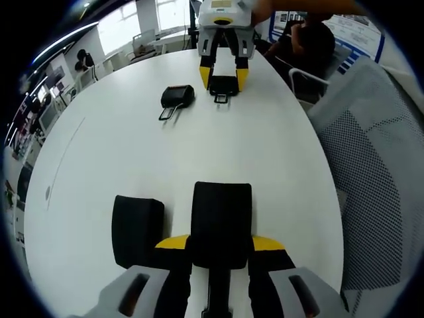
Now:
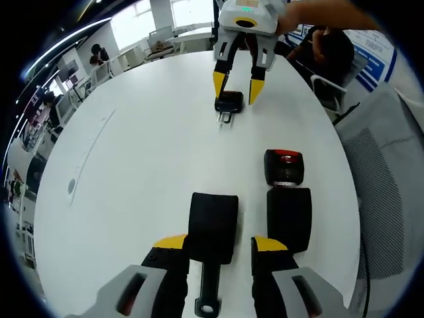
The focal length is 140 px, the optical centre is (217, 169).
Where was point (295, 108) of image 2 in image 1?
[253, 97]
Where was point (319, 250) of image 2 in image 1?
hidden
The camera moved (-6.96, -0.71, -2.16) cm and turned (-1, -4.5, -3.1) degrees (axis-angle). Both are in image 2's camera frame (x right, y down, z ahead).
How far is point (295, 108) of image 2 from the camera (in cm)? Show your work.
Match in image 1: (253, 97)
Lens distortion: too large to triangulate
Depth ~ 24.0 cm
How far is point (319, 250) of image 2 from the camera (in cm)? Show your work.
Match in image 1: hidden, so can't triangulate
Depth ~ 12.2 cm
